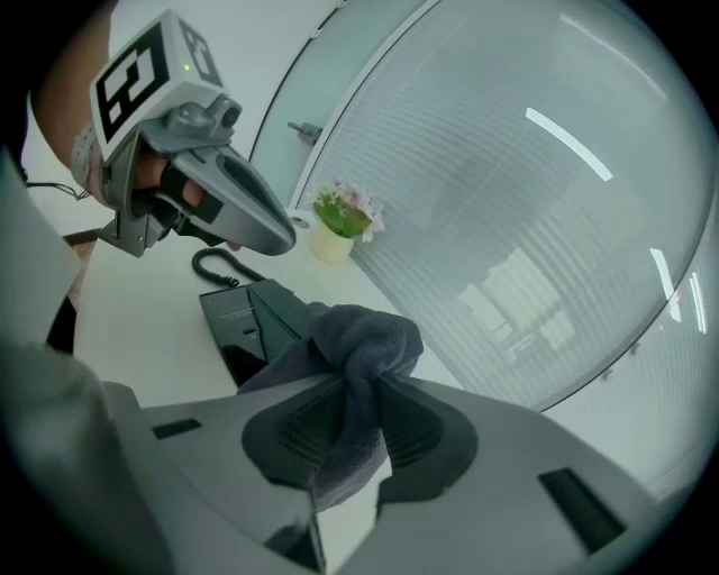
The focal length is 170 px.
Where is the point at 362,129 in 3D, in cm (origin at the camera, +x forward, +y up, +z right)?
(43.7, 50.8, 0.6)

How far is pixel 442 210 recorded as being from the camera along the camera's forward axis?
36.3 cm

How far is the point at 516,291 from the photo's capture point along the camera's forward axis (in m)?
0.29

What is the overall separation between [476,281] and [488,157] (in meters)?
0.28

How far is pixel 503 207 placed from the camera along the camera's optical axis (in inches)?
10.90

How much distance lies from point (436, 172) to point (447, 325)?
1.251 feet

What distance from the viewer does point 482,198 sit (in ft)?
0.99

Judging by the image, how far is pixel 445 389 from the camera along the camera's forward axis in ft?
0.23

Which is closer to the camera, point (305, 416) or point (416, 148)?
point (305, 416)

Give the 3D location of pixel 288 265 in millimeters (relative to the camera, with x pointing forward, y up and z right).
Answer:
(352, 44, -158)

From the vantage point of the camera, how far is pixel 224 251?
0.26m

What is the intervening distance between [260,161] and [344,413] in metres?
1.37

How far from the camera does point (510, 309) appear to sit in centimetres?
29.9

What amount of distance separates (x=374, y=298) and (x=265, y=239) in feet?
1.15

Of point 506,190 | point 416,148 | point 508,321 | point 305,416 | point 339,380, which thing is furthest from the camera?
point 416,148

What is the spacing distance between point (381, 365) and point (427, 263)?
36.0 cm

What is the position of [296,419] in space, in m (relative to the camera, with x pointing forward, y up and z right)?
(0.055, -0.054, -0.026)

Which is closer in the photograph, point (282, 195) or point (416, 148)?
point (416, 148)

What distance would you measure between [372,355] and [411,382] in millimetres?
29

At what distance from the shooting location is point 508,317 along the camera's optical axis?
0.995 ft

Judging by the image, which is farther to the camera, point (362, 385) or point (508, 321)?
point (508, 321)

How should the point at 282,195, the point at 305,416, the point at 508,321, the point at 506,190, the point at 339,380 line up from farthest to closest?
1. the point at 282,195
2. the point at 508,321
3. the point at 506,190
4. the point at 339,380
5. the point at 305,416

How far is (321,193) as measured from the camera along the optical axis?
37.0 cm
